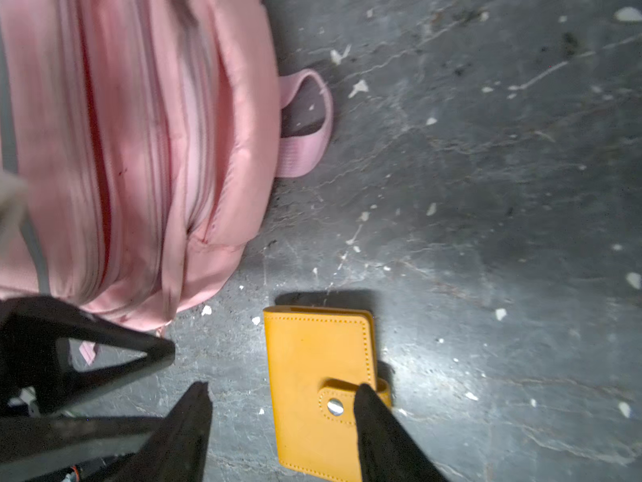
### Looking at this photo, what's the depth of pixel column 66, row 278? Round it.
~0.13 m

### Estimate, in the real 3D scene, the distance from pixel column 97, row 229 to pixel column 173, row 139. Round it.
~0.07 m

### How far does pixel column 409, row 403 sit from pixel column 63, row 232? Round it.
~0.23 m

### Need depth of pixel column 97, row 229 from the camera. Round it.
~0.14 m

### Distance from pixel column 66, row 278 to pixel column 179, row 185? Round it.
~0.08 m

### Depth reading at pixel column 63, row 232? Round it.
~0.13 m

